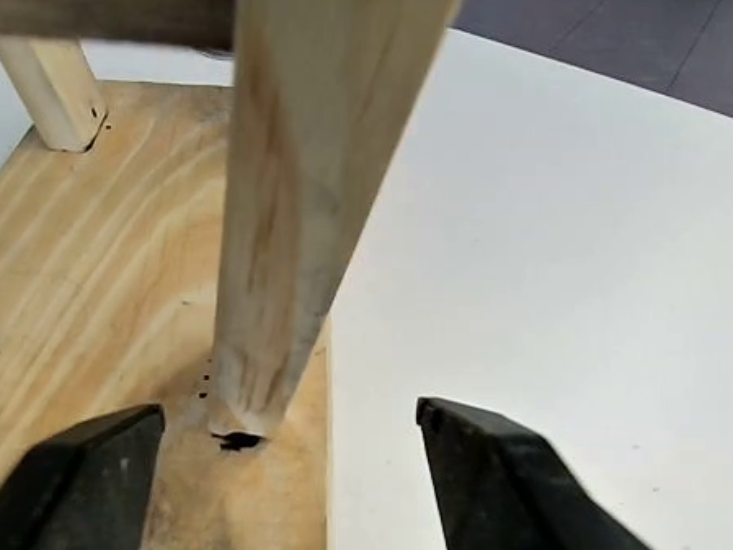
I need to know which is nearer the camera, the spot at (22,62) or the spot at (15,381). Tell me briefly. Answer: The closer one is the spot at (15,381).
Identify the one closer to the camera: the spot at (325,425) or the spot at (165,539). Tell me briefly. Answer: The spot at (165,539), I think.
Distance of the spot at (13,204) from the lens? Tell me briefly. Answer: 19.0 centimeters.
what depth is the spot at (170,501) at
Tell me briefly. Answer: The depth is 11.7 centimeters.
